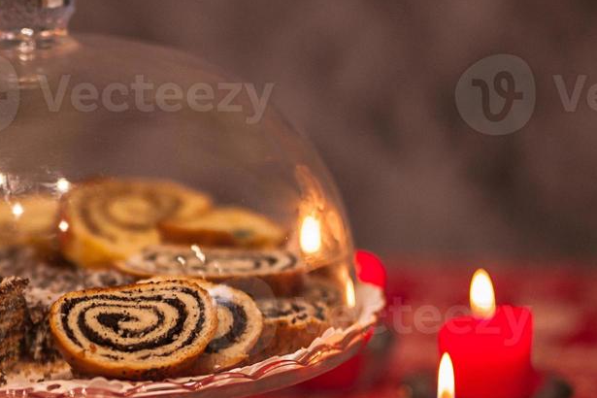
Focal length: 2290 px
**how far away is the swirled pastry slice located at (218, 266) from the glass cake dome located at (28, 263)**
81 mm

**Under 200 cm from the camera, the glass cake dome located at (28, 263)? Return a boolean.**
True

